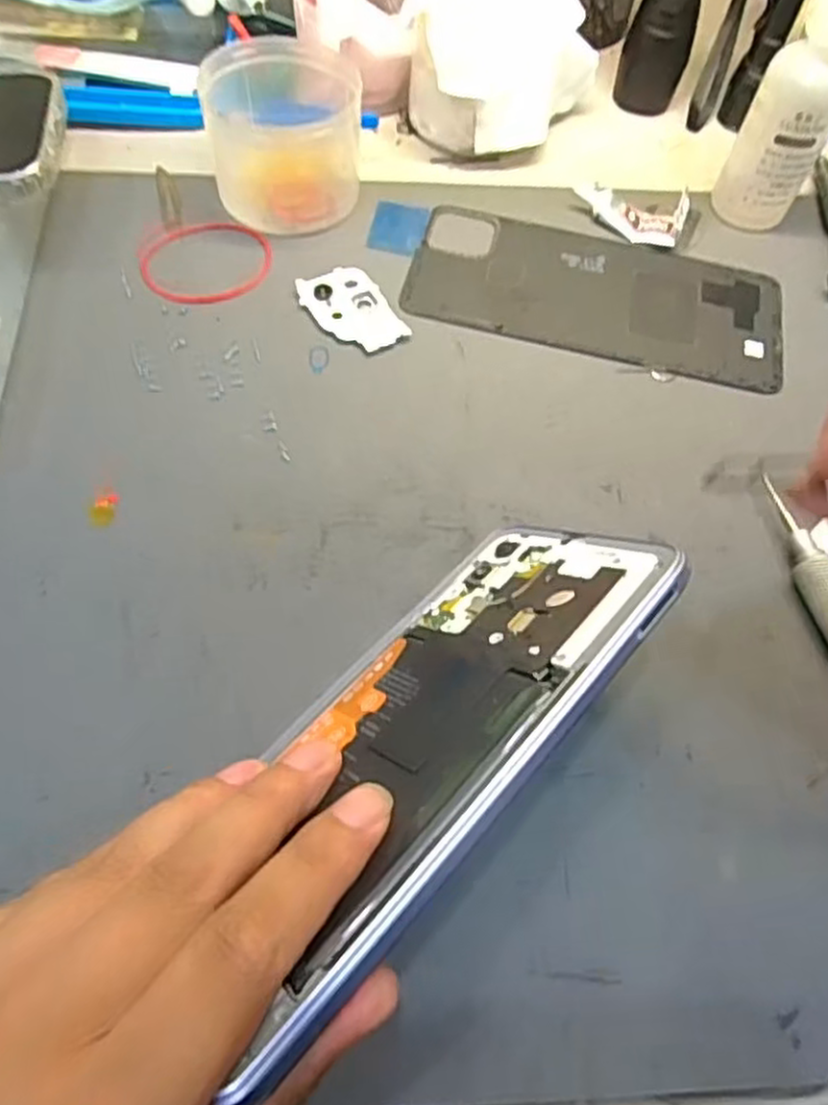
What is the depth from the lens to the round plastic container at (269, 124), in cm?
32.1
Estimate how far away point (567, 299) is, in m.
0.316
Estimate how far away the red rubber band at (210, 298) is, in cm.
31.0
